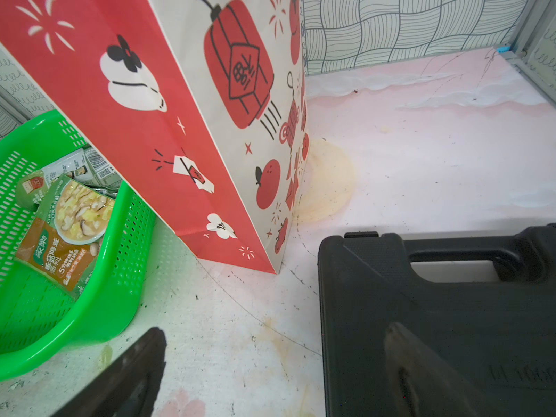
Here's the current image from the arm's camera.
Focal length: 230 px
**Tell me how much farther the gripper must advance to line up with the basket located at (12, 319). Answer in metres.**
About 0.134 metres

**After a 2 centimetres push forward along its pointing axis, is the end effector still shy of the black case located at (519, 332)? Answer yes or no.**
Yes

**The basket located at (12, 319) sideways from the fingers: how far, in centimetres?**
32.5 centimetres left

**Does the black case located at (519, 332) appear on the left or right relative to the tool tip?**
Right

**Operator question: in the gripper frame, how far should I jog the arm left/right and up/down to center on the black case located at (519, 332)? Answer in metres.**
0.153 metres right; 0.043 metres down

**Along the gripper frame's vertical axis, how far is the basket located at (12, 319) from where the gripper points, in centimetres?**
16.1 centimetres down

